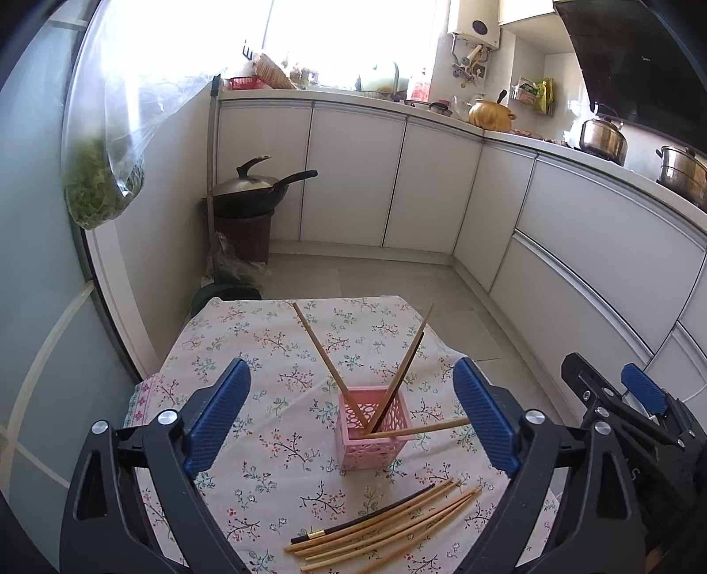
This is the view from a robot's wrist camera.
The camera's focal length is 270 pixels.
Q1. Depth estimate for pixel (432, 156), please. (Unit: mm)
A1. Estimated at 1096 mm.

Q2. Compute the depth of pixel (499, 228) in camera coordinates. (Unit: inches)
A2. Looks like 39.9 in.

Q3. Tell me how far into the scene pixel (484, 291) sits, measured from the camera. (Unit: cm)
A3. The camera is 115.6 cm from pixel (484, 291).

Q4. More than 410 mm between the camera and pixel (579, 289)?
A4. Yes

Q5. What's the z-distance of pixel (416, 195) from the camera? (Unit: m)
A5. 1.198 m from the camera.

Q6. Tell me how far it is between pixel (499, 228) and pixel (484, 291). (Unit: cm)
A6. ~30.4 cm

